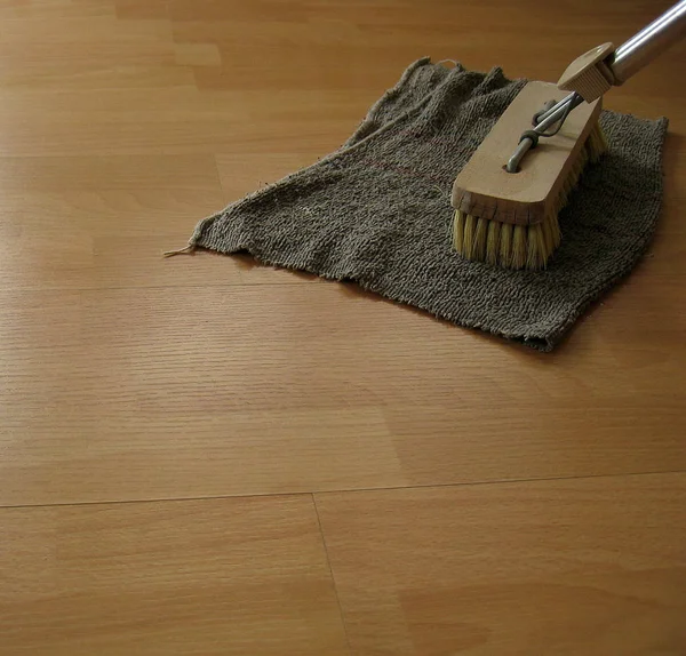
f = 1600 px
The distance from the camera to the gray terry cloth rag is 1217 millimeters.
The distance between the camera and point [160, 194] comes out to 1238 millimeters.
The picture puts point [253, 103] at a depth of 1383 millimeters.
